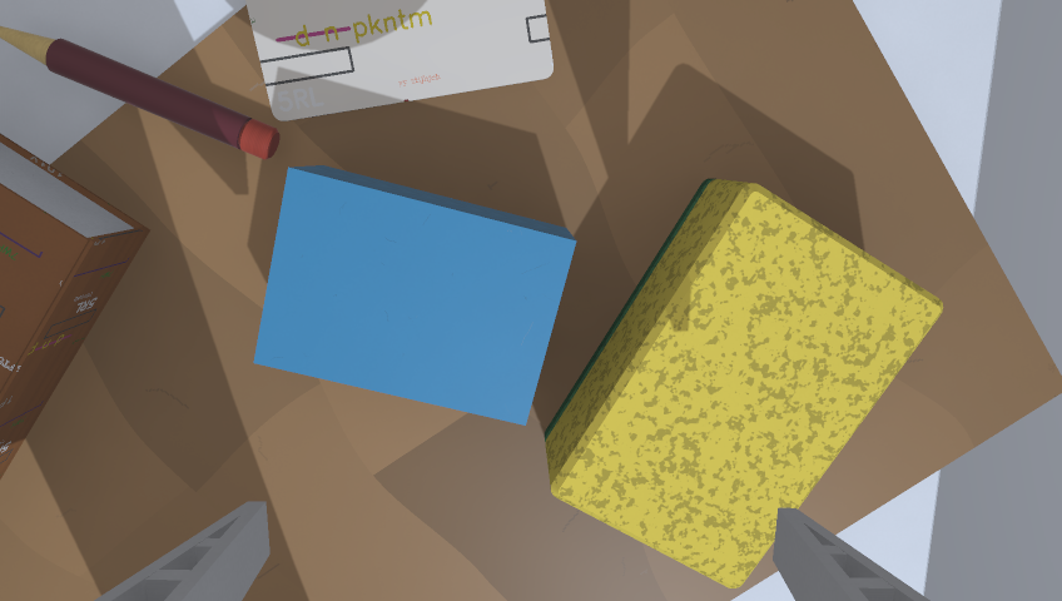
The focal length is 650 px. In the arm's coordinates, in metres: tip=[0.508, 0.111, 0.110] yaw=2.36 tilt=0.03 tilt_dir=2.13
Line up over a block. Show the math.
Block: pixel (411, 293)
Going straight down, the gripper lands at: (517, 393)
Offset right in the picture ≈ -0.030 m
Offset up in the picture ≈ 0.041 m
Picture right, in the arm's axes = (cos(yaw), sin(yaw)) = (cos(2.36), sin(2.36)) = (-0.710, 0.704)
Picture up, in the arm's axes = (-sin(yaw), cos(yaw)) = (-0.704, -0.710)
Move = offset right * picture right + offset up * picture up = -0.030 * (-0.710, 0.704) + 0.041 * (-0.704, -0.710) = (-0.008, -0.050) m
Target = tip + move = (0.508, 0.111) + (-0.008, -0.050) = (0.500, 0.061) m
Distance to move = sqrt((-0.008)^2 + (-0.050)^2) = 0.051 m
Lined up already (within 0.02 m)? 0.051 >= 0.02, so no
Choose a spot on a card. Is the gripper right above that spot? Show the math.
Card: pixel (393, 50)
Going straight down, the gripper lands at: (517, 393)
Offset right in the picture ≈ -0.037 m
Offset up in the picture ≈ 0.108 m
Picture right, in the arm's axes = (cos(yaw), sin(yaw)) = (cos(2.36), sin(2.36)) = (-0.710, 0.704)
Picture up, in the arm's axes = (-sin(yaw), cos(yaw)) = (-0.704, -0.710)
Move = offset right * picture right + offset up * picture up = -0.037 * (-0.710, 0.704) + 0.108 * (-0.704, -0.710) = (-0.050, -0.103) m
Target = tip + move = (0.508, 0.111) + (-0.050, -0.103) = (0.458, 0.008) m
Distance to move = sqrt((-0.050)^2 + (-0.103)^2) = 0.114 m
Lined up (within 0.02 m)? 0.114 >= 0.02, so no
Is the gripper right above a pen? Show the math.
Pen: pixel (147, 93)
Going straight down, the gripper lands at: (517, 393)
Offset right in the picture ≈ -0.106 m
Offset up in the picture ≈ 0.094 m
Picture right, in the arm's axes = (cos(yaw), sin(yaw)) = (cos(2.36), sin(2.36)) = (-0.710, 0.704)
Picture up, in the arm's axes = (-sin(yaw), cos(yaw)) = (-0.704, -0.710)
Move = offset right * picture right + offset up * picture up = -0.106 * (-0.710, 0.704) + 0.094 * (-0.704, -0.710) = (0.009, -0.141) m
Target = tip + move = (0.508, 0.111) + (0.009, -0.141) = (0.517, -0.030) m
Distance to move = sqrt(0.009^2 + (-0.141)^2) = 0.141 m
Lined up (within 0.02 m)? 0.141 >= 0.02, so no
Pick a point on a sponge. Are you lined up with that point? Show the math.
Sponge: pixel (732, 380)
Going straight down, the gripper lands at: (517, 393)
Offset right in the picture ≈ 0.058 m
Offset up in the picture ≈ 0.020 m
Picture right, in the arm's axes = (cos(yaw), sin(yaw)) = (cos(2.36), sin(2.36)) = (-0.710, 0.704)
Picture up, in the arm's axes = (-sin(yaw), cos(yaw)) = (-0.704, -0.710)
Move = offset right * picture right + offset up * picture up = 0.058 * (-0.710, 0.704) + 0.020 * (-0.704, -0.710) = (-0.055, 0.027) m
Target = tip + move = (0.508, 0.111) + (-0.055, 0.027) = (0.453, 0.138) m
Distance to move = sqrt((-0.055)^2 + 0.027^2) = 0.061 m
Lined up (within 0.02 m)? 0.061 >= 0.02, so no
